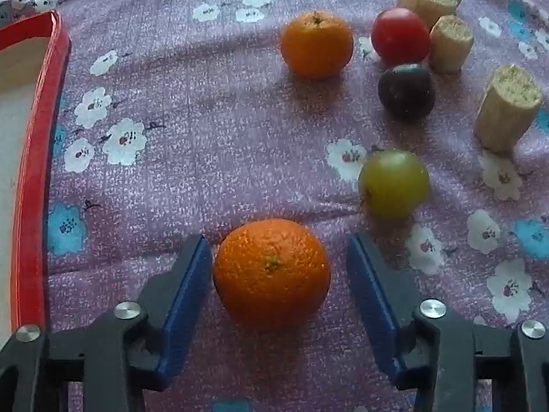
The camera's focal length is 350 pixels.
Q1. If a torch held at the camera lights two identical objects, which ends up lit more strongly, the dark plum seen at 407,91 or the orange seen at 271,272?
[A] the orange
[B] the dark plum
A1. [A]

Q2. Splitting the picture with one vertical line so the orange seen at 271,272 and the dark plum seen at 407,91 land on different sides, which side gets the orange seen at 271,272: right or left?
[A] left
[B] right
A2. [A]

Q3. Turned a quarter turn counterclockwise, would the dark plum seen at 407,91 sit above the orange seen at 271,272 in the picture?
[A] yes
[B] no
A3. [A]

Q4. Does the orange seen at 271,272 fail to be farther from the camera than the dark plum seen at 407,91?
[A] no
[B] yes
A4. [B]

